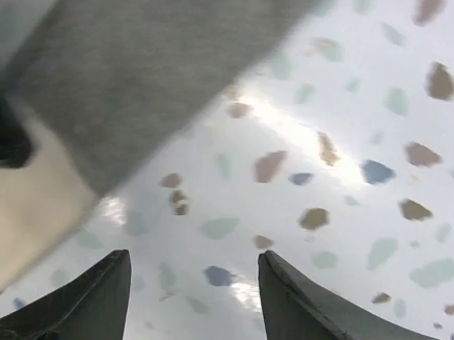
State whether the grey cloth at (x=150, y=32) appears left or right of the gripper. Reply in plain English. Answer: Relative to my fingers, the grey cloth is on my left.
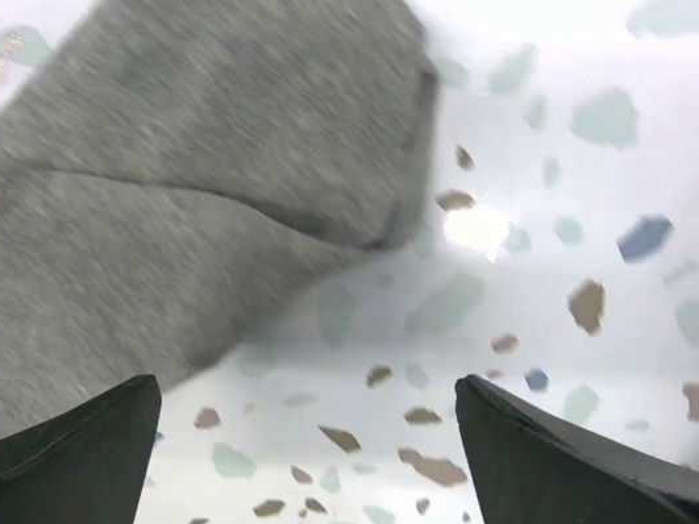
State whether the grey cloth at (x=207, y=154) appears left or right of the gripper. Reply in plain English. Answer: Relative to my fingers, the grey cloth is on my left.
